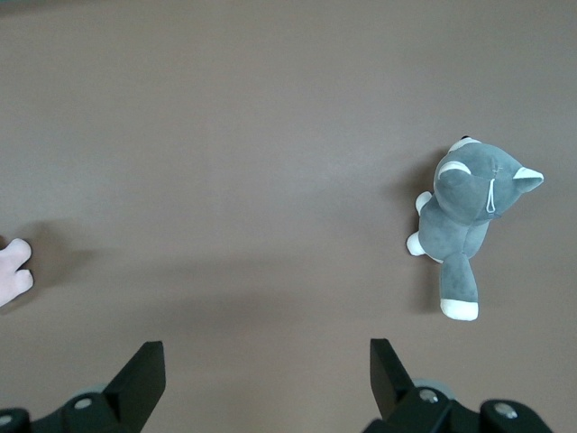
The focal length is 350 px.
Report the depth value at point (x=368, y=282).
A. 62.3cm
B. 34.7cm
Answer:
A
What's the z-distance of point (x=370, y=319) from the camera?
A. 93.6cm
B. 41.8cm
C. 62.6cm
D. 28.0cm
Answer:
C
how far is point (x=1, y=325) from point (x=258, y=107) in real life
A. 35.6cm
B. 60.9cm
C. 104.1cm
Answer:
B
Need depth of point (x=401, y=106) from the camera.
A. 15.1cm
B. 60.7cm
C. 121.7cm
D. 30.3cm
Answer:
B
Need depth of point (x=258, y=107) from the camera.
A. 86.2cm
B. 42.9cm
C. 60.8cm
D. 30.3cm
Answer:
C
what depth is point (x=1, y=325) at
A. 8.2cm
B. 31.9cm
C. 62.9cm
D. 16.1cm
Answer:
C
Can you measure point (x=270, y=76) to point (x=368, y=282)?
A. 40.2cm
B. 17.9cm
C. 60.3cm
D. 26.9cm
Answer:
A
